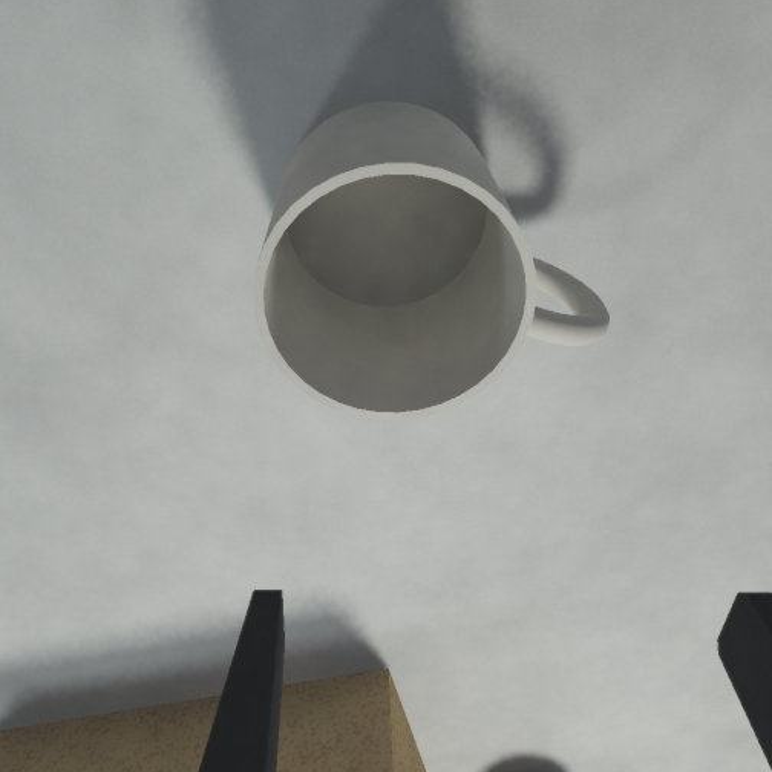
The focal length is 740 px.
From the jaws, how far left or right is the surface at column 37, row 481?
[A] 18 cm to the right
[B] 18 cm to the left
[B]
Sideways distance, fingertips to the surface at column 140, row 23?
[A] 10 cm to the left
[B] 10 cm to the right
[A]
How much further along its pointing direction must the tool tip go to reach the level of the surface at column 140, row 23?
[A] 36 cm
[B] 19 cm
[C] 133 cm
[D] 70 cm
[B]
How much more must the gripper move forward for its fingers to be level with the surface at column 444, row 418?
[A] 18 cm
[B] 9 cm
[A]
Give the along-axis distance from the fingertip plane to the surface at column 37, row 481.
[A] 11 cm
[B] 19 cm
[B]
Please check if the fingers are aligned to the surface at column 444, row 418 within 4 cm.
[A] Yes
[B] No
[B]
